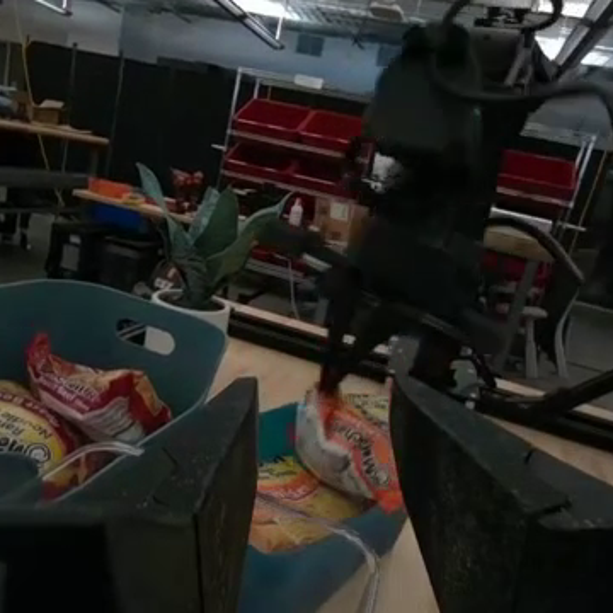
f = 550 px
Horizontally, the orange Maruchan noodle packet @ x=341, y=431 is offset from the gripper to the right.
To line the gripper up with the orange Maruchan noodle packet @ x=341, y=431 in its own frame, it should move 3.1 centimetres to the right and 16.1 centimetres down.
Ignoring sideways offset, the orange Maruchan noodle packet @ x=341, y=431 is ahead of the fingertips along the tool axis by 24.6 centimetres.
